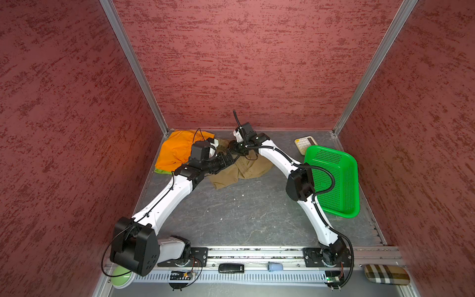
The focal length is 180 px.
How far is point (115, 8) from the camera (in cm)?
75.0
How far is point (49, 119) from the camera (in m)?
0.520
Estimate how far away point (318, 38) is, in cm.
83.2
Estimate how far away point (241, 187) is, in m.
0.967
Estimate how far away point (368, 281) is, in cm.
69.5
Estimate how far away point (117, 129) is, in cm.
80.1
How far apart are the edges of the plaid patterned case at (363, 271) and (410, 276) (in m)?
0.176
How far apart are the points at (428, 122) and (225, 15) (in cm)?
89.5
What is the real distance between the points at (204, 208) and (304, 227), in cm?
48.8
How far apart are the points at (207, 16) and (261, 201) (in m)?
0.884
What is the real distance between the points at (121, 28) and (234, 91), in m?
0.584
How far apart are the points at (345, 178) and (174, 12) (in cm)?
115.1
